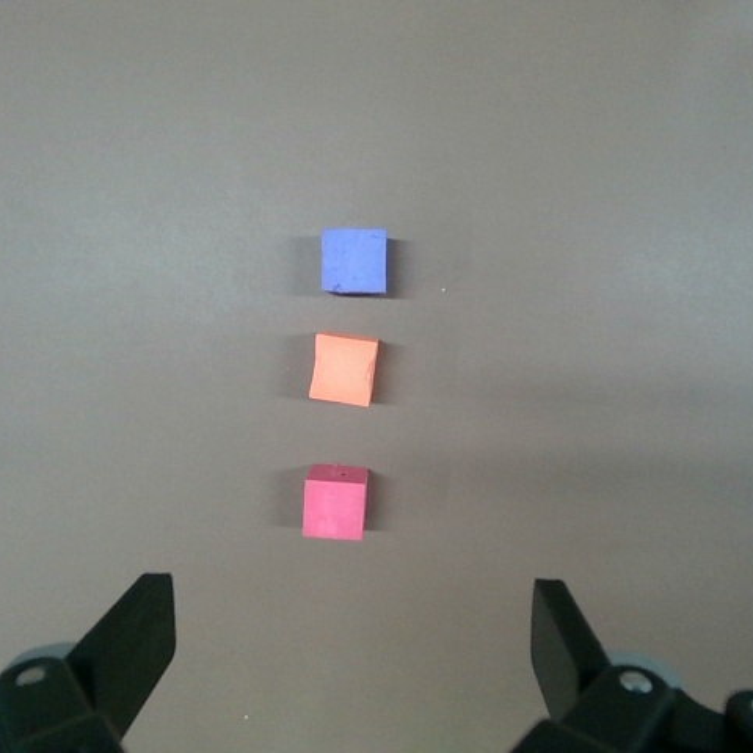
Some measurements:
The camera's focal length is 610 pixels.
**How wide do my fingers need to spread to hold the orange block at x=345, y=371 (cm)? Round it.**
6 cm

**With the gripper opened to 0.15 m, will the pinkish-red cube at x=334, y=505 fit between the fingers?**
yes

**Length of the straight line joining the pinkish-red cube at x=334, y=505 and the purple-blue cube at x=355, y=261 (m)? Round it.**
0.24 m

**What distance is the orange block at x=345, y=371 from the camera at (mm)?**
597 mm

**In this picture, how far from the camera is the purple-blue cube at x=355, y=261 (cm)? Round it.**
58 cm

